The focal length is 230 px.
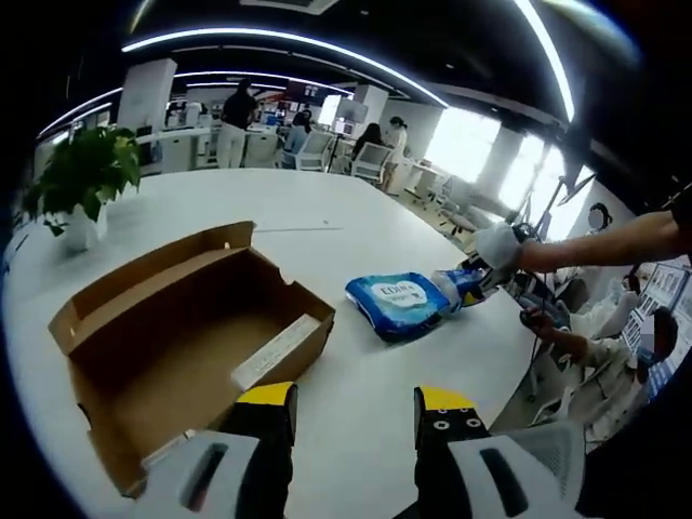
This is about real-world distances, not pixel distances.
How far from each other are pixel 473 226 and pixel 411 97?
3862mm

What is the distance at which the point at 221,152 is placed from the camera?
6.422 feet

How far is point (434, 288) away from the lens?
42.6 cm

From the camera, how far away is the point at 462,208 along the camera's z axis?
2.639 meters

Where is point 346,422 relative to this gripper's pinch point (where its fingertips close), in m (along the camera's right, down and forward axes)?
(-0.008, 0.113, 0.104)

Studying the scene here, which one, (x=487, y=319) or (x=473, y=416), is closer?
(x=473, y=416)

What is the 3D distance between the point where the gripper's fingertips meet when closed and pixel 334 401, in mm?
155

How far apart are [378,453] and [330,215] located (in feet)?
1.964

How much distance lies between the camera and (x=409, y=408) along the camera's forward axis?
26.3 cm

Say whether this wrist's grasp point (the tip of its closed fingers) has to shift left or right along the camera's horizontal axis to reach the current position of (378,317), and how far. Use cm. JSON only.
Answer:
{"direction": "right", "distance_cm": 3.5}

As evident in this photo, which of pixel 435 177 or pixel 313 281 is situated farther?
pixel 435 177

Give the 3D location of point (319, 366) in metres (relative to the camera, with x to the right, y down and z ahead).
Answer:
(-0.047, 0.110, 0.279)

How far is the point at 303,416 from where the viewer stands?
219 millimetres

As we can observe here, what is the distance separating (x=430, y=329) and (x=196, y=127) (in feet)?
17.480

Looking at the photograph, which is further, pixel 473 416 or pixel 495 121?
pixel 495 121

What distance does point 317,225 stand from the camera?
1.903 ft

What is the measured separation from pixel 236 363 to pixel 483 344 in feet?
1.454

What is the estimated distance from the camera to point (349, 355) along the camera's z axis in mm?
306

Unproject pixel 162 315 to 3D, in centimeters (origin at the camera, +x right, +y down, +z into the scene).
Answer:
(-22.4, 3.9, 19.2)

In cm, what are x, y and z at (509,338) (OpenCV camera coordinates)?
(37.0, 13.9, 44.5)

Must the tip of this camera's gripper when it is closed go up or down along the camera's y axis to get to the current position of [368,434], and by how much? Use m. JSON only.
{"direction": "down", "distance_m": 0.128}

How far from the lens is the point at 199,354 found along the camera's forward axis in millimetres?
226

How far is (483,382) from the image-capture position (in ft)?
1.068

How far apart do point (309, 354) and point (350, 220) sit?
0.497 meters

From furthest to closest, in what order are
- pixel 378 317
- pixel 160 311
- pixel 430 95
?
1. pixel 430 95
2. pixel 378 317
3. pixel 160 311

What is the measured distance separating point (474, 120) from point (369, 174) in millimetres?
2770

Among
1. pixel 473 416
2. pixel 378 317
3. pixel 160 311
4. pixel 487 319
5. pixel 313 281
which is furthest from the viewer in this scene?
pixel 487 319
